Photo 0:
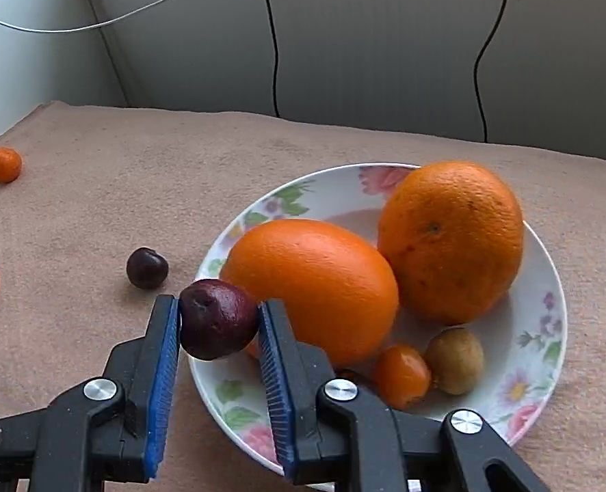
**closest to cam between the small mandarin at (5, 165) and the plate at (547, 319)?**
The plate

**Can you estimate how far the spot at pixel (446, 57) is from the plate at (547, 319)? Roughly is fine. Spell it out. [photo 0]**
Thirty centimetres

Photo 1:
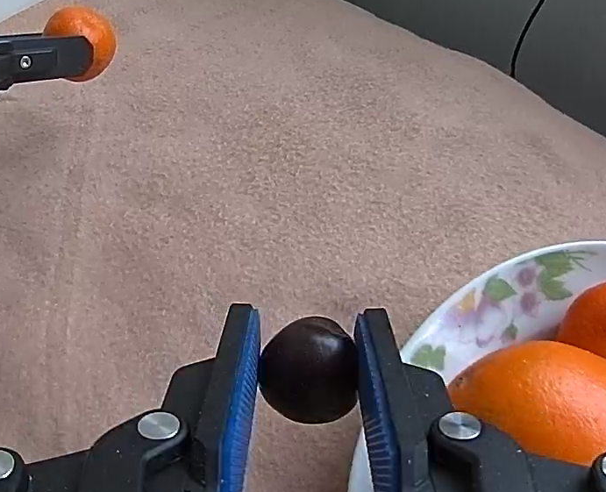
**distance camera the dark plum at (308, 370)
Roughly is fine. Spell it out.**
Twelve centimetres

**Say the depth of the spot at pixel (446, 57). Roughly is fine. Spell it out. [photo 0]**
Thirty-eight centimetres

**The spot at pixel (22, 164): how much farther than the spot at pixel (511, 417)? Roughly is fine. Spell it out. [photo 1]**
Fourteen centimetres

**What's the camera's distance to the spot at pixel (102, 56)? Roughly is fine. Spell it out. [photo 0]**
Fifty-one centimetres

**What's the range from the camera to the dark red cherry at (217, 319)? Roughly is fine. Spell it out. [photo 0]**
Eleven centimetres

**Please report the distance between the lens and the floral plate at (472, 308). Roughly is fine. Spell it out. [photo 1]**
Seventeen centimetres

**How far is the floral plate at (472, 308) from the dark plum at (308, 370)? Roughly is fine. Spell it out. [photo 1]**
Eight centimetres

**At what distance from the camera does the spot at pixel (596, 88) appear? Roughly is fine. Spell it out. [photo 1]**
Thirty-six centimetres

